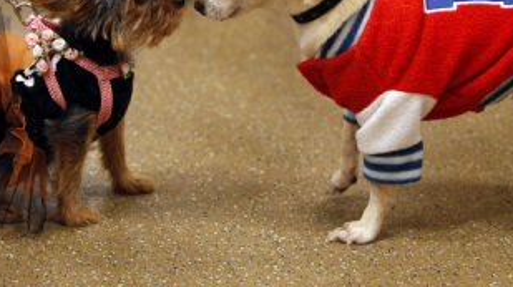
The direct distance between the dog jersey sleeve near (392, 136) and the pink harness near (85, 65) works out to 25.4 centimeters.
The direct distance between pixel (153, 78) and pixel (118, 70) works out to 29.3 centimeters.
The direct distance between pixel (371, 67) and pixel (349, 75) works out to 2.0 centimeters.
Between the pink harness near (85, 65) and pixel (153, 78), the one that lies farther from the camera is pixel (153, 78).
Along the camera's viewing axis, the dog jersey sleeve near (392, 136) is 111.7 centimeters out.
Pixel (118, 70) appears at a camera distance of 115.3 centimeters.
